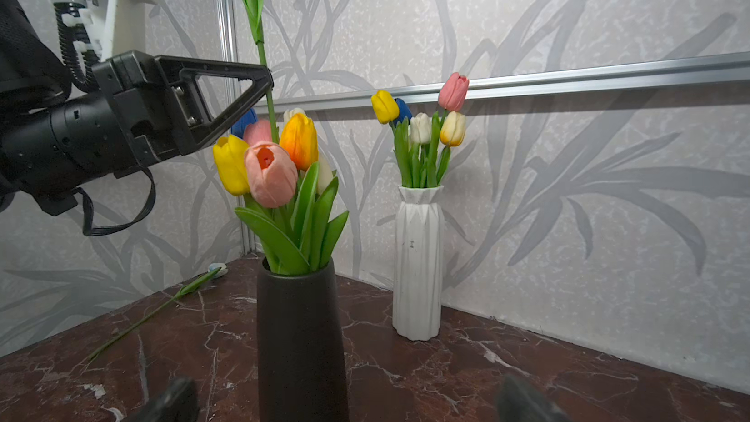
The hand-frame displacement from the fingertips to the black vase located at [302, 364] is 0.035 m to the left, 0.149 m down and 0.128 m forward.
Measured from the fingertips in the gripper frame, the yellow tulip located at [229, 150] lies 0.080 m to the left, 0.026 m up and 0.157 m forward.
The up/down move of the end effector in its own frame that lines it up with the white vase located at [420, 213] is 0.123 m down.
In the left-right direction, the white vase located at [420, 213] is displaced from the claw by 0.122 m to the right.
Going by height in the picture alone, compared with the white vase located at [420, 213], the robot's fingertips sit lower.
